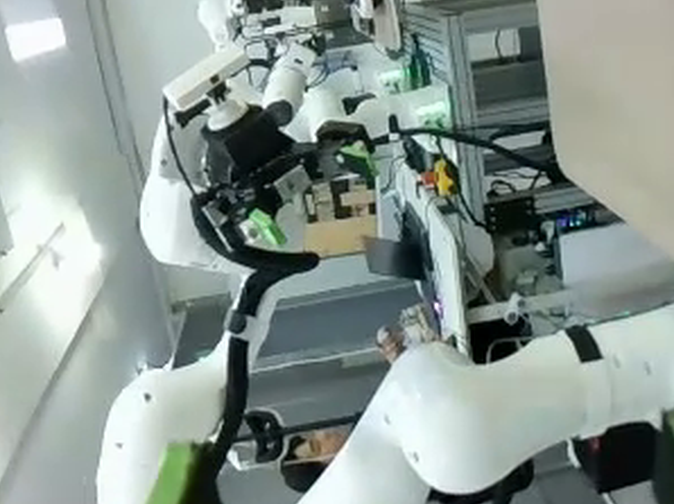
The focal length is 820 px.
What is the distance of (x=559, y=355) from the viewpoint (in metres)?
0.776

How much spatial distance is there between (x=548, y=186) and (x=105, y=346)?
302.5 centimetres

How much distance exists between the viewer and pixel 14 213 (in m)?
3.660

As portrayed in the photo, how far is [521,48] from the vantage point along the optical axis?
222.5 centimetres

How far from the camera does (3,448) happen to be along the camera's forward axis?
3.112 meters

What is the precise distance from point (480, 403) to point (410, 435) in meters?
0.071

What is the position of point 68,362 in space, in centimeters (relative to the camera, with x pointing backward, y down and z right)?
(-390.6, 55.8, -132.3)

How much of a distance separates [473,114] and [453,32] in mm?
214

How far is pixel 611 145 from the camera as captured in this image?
2.687 feet

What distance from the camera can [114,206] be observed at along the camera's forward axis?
203.85 inches

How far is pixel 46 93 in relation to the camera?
4283 mm

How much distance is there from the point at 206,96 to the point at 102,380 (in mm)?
3908

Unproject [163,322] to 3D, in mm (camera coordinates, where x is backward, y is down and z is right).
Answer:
(-5631, 495, -1203)

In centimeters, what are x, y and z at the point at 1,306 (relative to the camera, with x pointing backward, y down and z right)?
(-331.6, 24.3, -143.3)

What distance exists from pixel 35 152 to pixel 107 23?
1.815 metres

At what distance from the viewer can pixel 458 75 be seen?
200.2 centimetres

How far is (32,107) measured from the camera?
4080 mm
